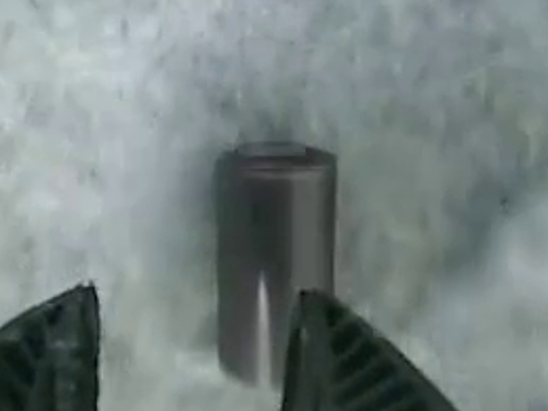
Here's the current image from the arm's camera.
Operator: From this photo, how wide is the single dark sleeve at (272, 243)? Tell me briefly.
Robot: About 1.8 cm, judging by the image.
Operator: Length of the single dark sleeve at (272, 243)? Tell me briefly.
Robot: Roughly 3.8 cm.
